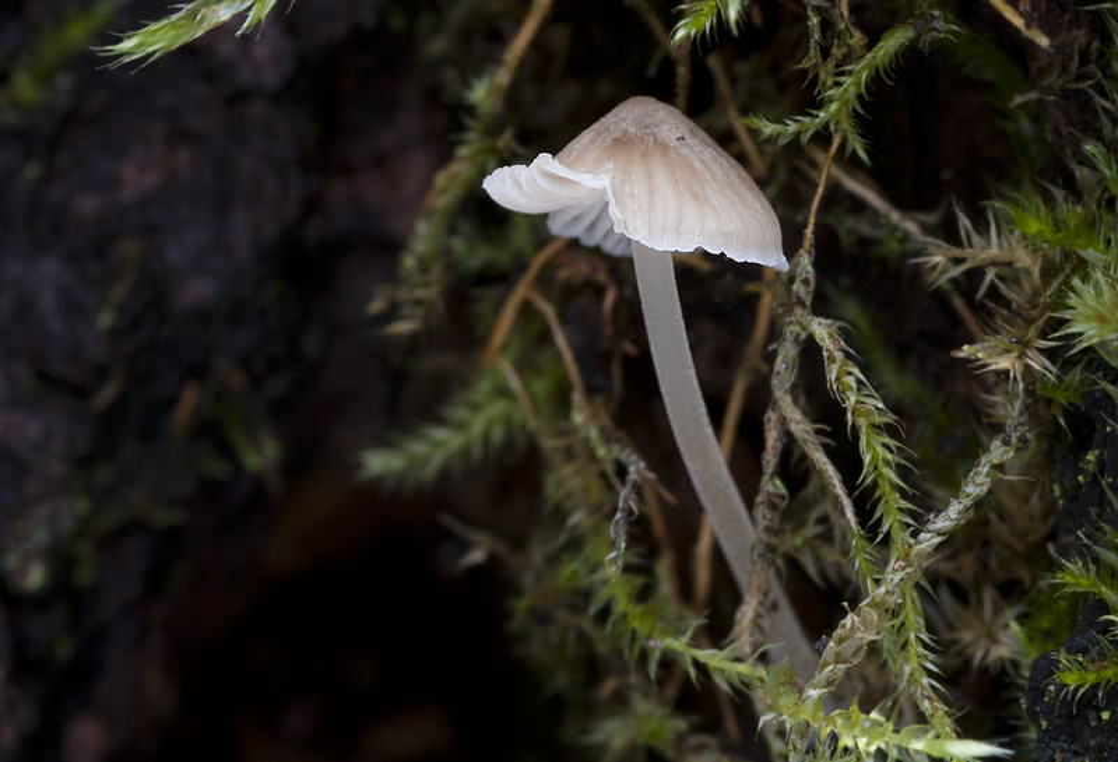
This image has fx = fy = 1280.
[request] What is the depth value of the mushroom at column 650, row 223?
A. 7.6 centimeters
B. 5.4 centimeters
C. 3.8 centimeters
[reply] B
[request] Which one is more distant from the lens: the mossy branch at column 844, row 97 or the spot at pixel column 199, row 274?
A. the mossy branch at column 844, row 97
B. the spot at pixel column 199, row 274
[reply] B
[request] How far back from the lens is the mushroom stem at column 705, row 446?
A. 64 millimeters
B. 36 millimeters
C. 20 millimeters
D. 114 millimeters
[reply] A
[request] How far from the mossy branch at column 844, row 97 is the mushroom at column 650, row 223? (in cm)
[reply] 1.2 centimeters
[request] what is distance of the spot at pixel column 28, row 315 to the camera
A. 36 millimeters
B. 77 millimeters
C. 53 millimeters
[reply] B
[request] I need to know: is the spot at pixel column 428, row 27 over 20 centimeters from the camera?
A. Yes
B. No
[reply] B
